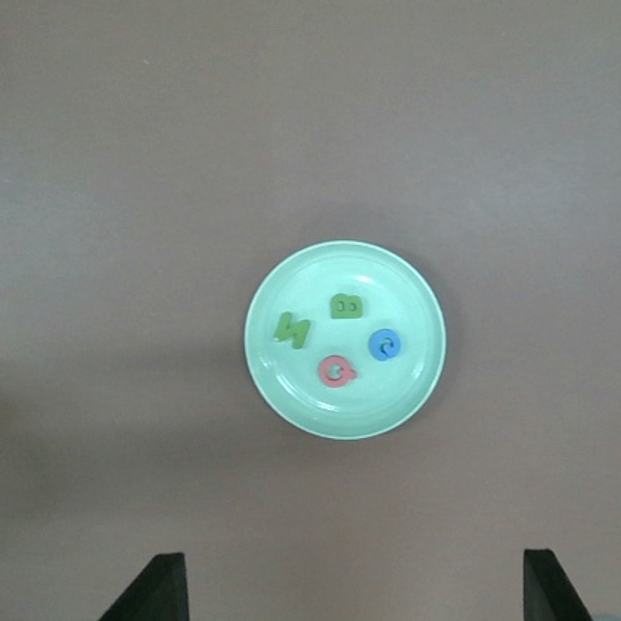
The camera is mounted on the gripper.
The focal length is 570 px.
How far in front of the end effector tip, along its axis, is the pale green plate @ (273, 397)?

41.3 cm

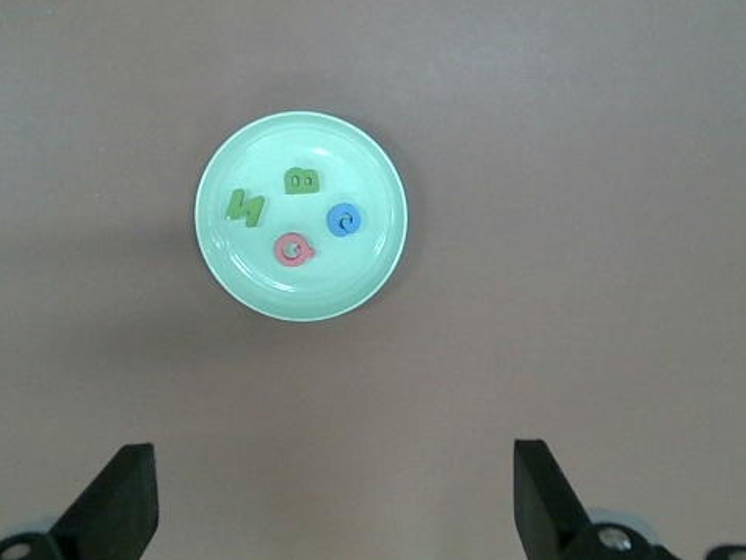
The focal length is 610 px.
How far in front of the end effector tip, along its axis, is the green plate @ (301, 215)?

43.2 cm

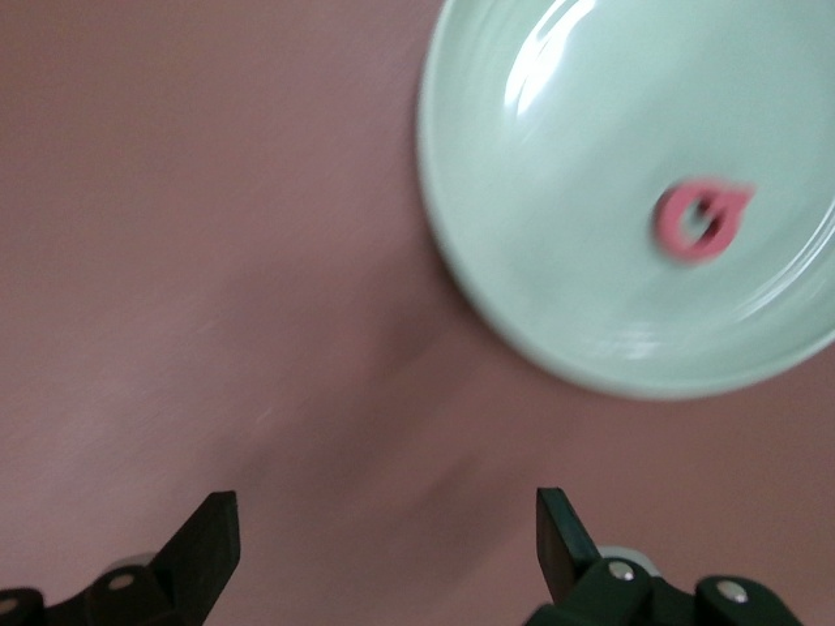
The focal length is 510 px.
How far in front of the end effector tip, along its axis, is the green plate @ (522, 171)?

4.8 cm

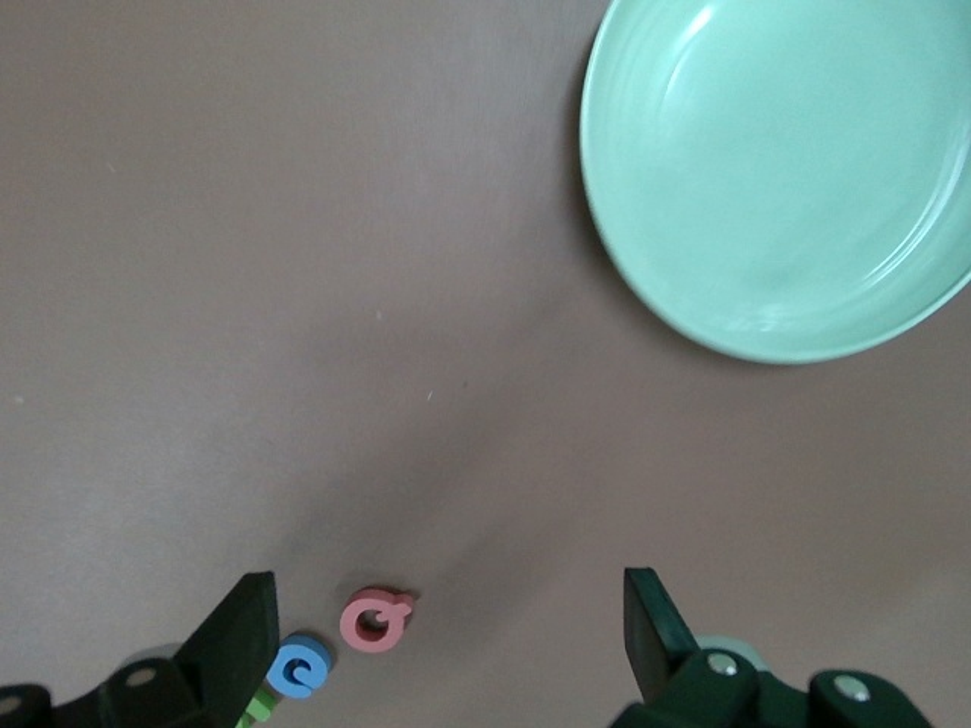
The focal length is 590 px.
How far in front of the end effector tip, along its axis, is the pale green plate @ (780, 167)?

11.7 cm

